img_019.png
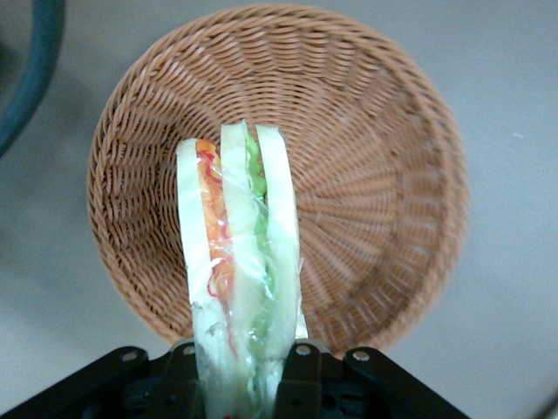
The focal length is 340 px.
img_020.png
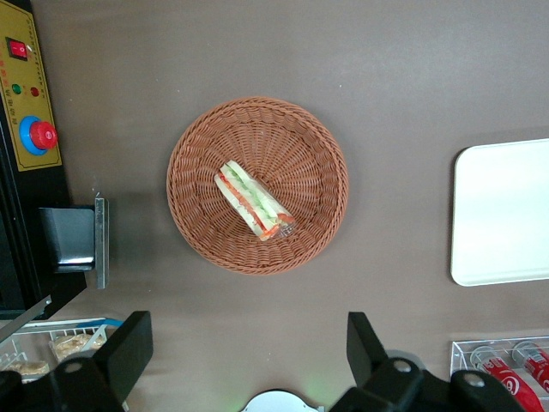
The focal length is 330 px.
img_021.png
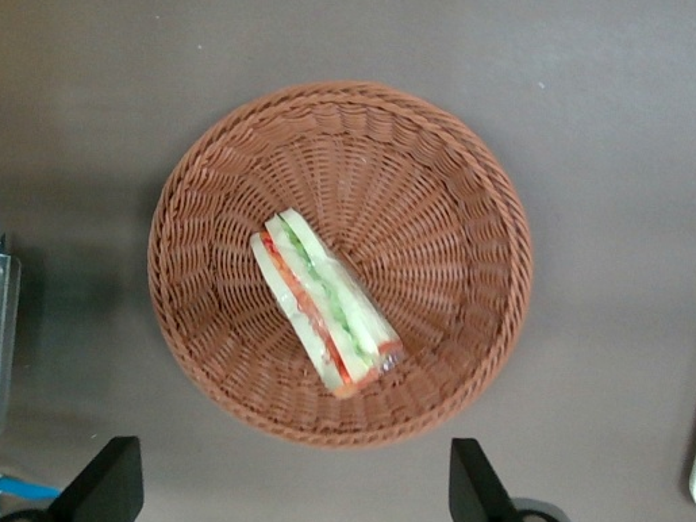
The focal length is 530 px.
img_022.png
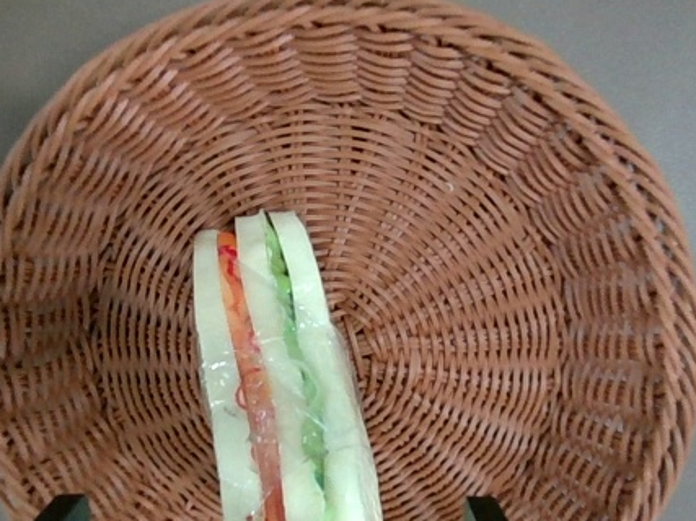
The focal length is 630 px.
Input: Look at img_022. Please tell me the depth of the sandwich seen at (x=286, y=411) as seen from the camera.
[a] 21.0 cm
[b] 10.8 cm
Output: a
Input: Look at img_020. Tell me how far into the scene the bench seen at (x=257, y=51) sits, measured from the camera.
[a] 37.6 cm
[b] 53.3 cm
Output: b
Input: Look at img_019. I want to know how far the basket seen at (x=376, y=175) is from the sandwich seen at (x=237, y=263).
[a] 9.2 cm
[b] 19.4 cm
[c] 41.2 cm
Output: b
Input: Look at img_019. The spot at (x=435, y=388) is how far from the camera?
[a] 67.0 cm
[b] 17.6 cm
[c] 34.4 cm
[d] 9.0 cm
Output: c
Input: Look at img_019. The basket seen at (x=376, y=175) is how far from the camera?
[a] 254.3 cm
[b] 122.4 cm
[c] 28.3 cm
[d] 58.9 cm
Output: c
